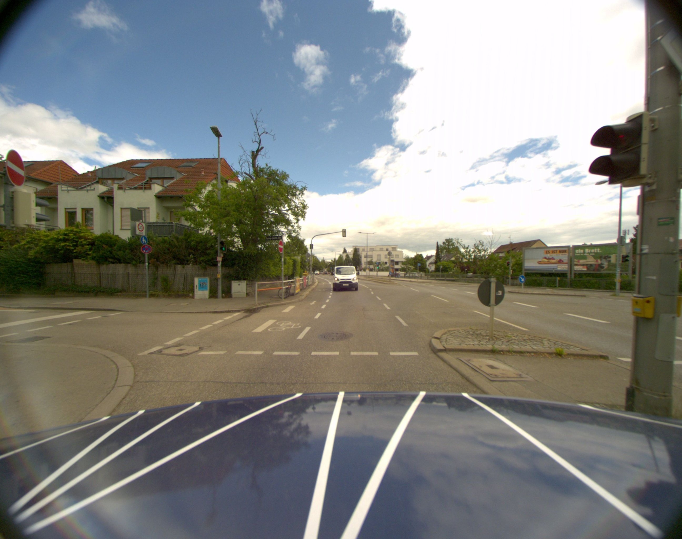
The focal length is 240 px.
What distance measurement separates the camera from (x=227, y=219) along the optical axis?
40.2ft

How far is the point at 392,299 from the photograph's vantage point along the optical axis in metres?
12.2

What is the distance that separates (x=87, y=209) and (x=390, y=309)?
20140mm

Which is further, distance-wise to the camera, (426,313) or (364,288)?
(364,288)

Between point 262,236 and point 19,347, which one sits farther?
point 262,236

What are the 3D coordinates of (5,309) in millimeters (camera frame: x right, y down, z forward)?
(-13179, 1468, 9372)

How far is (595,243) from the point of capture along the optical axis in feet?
77.6

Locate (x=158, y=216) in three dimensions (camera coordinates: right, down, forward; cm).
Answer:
(-1194, -363, 1556)

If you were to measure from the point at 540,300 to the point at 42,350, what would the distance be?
59.6 ft

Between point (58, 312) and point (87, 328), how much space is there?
12.4 feet

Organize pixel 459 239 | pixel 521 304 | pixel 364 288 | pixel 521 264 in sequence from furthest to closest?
pixel 459 239, pixel 521 264, pixel 364 288, pixel 521 304

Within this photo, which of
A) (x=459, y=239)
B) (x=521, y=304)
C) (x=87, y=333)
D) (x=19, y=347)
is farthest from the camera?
(x=459, y=239)

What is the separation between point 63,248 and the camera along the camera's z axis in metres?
11.2

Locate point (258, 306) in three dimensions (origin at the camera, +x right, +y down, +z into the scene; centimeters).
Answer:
(-378, 153, 1076)

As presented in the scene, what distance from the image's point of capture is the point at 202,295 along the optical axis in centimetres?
1166

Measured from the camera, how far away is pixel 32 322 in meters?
7.54

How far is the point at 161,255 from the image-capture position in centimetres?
1180

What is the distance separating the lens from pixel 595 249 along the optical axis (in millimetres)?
23660

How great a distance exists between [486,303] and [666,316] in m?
9.05

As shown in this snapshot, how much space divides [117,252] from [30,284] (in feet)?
14.8

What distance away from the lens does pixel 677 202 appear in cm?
206

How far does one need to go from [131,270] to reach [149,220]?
5275 millimetres

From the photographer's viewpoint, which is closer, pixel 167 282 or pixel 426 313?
pixel 426 313
